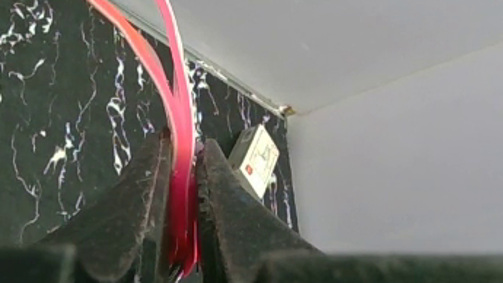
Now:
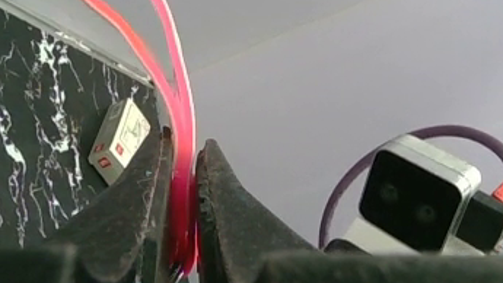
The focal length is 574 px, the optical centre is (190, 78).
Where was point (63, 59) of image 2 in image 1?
[202, 84]
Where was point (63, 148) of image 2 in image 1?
hidden
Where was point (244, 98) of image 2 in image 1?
[373, 134]
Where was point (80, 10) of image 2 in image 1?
[220, 41]
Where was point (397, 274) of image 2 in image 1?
on the gripper
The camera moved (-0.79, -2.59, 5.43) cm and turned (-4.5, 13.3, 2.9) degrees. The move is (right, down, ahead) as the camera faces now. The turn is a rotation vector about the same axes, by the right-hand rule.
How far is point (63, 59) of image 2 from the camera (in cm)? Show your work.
Match in image 1: (202, 84)
Lens distortion: small
With the camera's turn undone = (202, 84) rotated by (4.5, -13.3, -2.9) degrees = (66, 41)
Parallax in y = 41 − 59 = -18 px
Pixels from centre = 41 − 78 = -37 px
Depth = (focal length × move down − pixels from centre × move ahead) / parallax = (574 × (-2.59) − (-37) × 5.43) / (-18) = (-1486.66 − (-200.91)) / (-18) = -1285.75 / (-18) = 71.4 cm
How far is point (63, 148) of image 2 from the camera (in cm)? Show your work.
Match in image 1: hidden, so can't triangulate
Depth ≈ 65.2 cm
